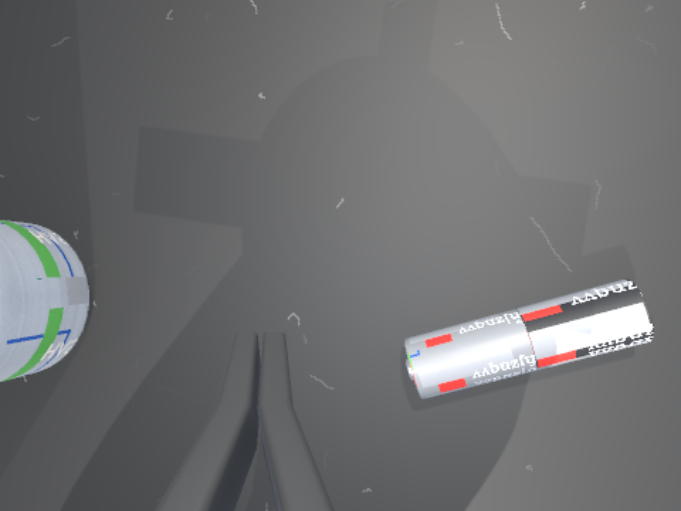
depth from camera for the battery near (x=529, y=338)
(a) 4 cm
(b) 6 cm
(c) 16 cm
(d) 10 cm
c
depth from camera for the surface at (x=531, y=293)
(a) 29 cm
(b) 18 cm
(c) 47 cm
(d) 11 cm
b
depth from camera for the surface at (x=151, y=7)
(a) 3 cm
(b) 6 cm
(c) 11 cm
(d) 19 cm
d
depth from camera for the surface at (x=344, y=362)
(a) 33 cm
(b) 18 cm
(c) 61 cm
b
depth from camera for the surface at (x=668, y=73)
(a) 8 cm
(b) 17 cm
b
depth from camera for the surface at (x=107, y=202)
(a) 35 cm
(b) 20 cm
b
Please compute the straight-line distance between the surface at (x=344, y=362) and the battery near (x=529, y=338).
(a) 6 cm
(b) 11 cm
a
